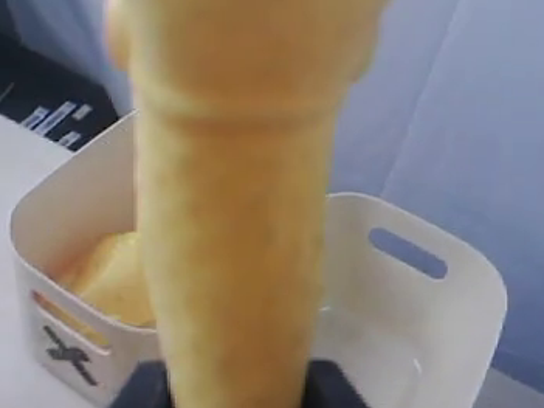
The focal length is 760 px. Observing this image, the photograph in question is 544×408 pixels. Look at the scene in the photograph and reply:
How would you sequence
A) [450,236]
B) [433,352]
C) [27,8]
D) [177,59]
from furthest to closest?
[27,8] > [433,352] > [450,236] > [177,59]

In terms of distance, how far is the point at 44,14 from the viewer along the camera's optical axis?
1137mm

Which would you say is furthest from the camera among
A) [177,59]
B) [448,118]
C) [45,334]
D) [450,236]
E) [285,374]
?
[448,118]

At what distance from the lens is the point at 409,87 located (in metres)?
0.77

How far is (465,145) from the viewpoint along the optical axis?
774 mm

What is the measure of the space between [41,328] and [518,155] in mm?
470

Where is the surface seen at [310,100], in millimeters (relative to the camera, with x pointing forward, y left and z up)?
(80, -4, 11)

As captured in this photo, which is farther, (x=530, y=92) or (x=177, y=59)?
(x=530, y=92)

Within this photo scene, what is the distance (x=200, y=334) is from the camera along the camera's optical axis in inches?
3.59

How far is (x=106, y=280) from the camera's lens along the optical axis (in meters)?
0.64

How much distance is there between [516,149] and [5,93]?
2.558 feet

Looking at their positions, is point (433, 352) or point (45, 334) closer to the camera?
point (45, 334)

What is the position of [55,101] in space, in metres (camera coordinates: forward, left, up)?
(1.176, 0.337, 0.159)

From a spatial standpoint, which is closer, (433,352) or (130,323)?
(130,323)

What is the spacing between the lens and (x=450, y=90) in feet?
2.46

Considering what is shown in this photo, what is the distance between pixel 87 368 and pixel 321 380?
52.6cm

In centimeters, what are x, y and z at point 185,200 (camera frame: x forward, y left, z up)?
(8.4, 1.0, 0.0)

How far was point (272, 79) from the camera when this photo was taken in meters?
0.08

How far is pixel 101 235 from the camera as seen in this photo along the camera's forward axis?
70.1 centimetres

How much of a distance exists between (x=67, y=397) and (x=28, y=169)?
276 mm

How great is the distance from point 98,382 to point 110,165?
0.20 m

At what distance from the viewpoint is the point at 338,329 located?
2.442 ft

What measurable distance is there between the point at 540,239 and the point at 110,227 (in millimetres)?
432
